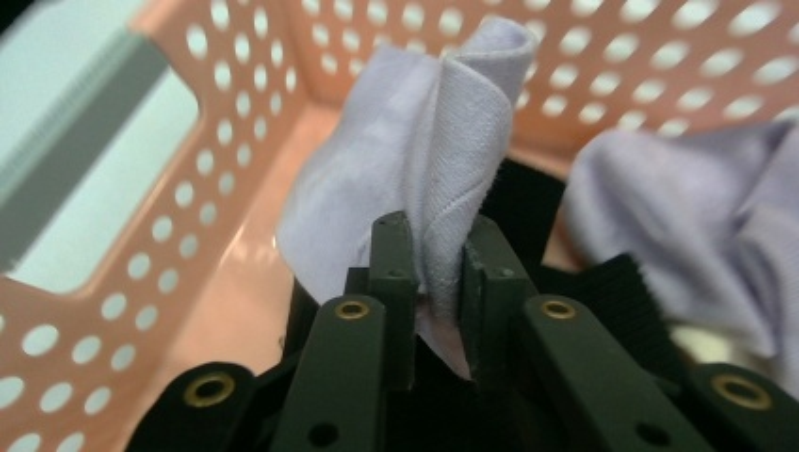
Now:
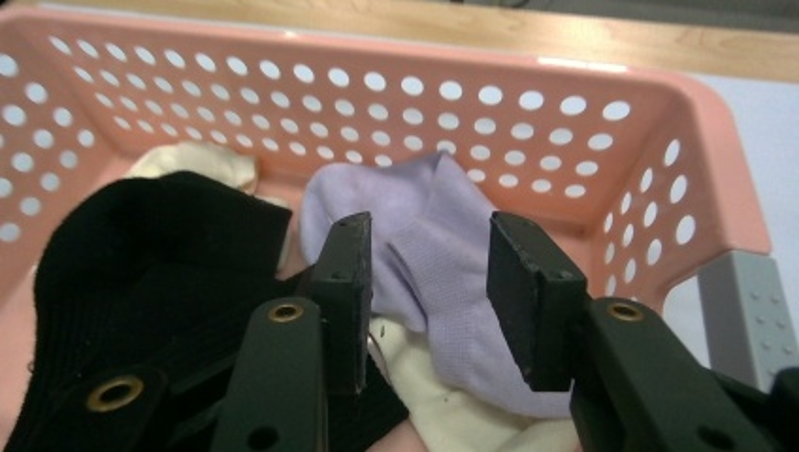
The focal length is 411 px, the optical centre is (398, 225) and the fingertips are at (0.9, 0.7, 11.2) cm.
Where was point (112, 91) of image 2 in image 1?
[337, 23]
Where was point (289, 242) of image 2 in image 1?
[557, 221]
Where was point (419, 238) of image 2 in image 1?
[783, 237]
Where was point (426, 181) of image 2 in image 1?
[751, 159]
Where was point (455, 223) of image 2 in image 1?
out of view
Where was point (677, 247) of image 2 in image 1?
out of view
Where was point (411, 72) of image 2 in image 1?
out of view
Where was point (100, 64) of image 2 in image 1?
out of view
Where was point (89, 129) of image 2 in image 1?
[294, 69]
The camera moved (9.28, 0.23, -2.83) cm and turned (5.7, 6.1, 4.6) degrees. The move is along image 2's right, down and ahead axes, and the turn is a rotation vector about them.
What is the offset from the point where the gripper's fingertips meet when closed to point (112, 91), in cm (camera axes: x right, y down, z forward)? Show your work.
Match in image 1: (337, 23)
Lens distortion: small
Corrected for the turn = (337, 23) rotated by (-5.7, -6.1, -4.6) degrees = (281, 75)
Shift in x = 281 - 112 = 169 px
Pixels from centre = 281 - 398 = -117 px
Depth = (focal length · move right - pixels from centre · move ahead) / shift = (411 · 9.28 - (-117) · (-2.83)) / 169 = (3814.08 - 331.11) / 169 = 3482.97 / 169 = 20.6 cm
Right of the camera ≈ -14.5 cm
Down from the camera ≈ -6.8 cm
From the fingertips = (right, down, depth) - fingertips = (-14.5, -6.8, 20.6) - (0.9, 0.7, 11.2) = (-15.4, -7.5, 9.4) cm
Between the fingers? no
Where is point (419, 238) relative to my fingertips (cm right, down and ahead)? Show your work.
Match in image 1: (783, 237)
Lens distortion: small
Corrected for the turn = (783, 237) rotated by (-5.7, -6.1, -4.6) degrees = (711, 249)
Shift in x = 711 - 419 = 292 px
Pixels from centre = 711 - 398 = 313 px
Depth = (focal length · move right - pixels from centre · move ahead) / shift = (411 · 9.28 - 313 · (-2.83)) / 292 = (3814.08 - (-885.79)) / 292 = 4699.87 / 292 = 16.1 cm
Right of the camera = (x - centre x) · depth / focal length = (419 - 398) · 16.1 / 411 = 0.8 cm
Down from the camera = (y - centre y) · depth / focal length = (238 - 225) · 16.1 / 411 = 0.5 cm
From the fingertips = (right, down, depth) - fingertips = (0.8, 0.5, 16.1) - (0.9, 0.7, 11.2) = (-0.1, -0.2, 4.9) cm
Between the fingers? no
